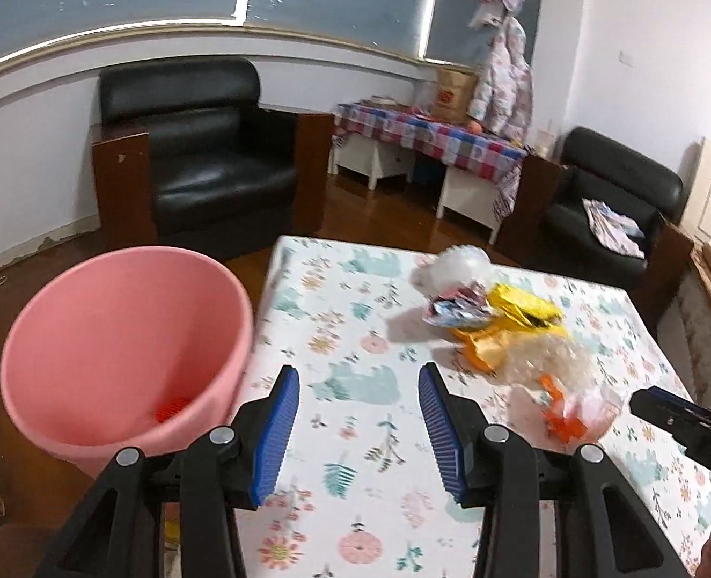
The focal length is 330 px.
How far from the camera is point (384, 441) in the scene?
0.20 metres

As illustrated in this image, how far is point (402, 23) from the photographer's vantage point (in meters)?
1.90

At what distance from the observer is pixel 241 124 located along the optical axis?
1.33 metres

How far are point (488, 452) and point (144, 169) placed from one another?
1.03 metres

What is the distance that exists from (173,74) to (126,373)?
4.639 ft

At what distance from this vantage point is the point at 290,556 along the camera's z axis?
0.13 metres

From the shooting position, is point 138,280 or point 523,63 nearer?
point 138,280

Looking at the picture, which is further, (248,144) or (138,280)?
(248,144)

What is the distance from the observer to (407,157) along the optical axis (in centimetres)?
219.6

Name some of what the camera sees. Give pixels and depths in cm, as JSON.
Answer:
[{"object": "floral tablecloth", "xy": [363, 548], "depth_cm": 14.1}]

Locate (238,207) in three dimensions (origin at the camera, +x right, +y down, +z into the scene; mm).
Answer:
(-405, -282, 1073)

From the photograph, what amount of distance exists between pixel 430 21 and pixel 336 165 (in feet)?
4.91

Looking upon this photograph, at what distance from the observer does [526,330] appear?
281 mm

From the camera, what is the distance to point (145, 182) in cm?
80.1

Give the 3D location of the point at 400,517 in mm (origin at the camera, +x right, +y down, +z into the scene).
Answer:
(26, 134, 160)

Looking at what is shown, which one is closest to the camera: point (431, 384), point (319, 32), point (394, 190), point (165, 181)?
point (431, 384)

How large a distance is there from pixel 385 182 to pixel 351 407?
222.2 cm

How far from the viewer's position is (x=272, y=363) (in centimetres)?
23.7
